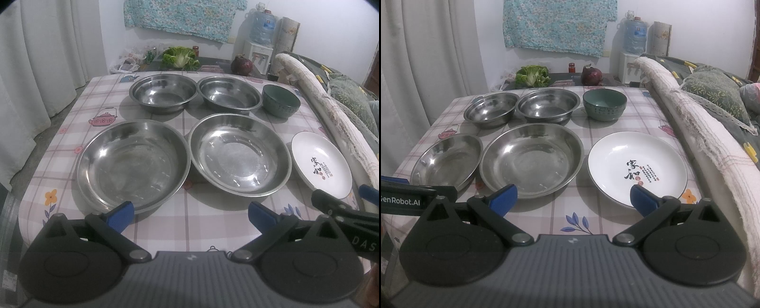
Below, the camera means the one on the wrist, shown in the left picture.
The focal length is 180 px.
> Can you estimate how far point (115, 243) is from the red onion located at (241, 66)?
78.3 centimeters
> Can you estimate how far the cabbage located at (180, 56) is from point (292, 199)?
68.1 centimeters
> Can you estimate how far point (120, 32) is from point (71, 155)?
197.1 centimeters
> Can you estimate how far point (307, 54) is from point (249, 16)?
88.5 centimeters
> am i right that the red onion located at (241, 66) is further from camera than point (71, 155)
Yep
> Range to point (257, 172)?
31.4 centimeters
